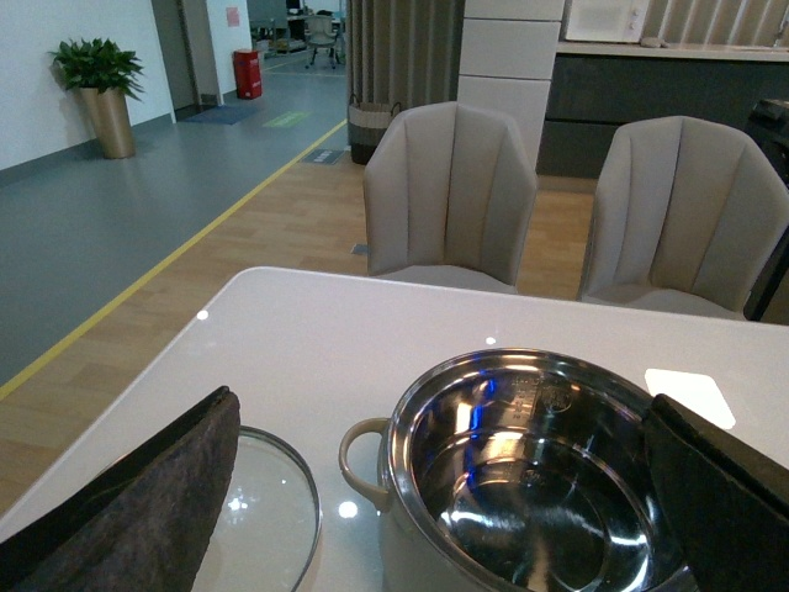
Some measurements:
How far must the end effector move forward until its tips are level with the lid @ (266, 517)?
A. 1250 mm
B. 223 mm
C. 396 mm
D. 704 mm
B
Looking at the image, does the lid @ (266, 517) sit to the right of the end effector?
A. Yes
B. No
B
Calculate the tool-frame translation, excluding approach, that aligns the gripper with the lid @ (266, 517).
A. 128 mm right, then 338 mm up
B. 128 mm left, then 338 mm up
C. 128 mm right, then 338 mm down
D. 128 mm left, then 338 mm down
D
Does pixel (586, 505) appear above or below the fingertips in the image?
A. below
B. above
A
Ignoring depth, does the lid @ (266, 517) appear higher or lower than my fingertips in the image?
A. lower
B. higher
A
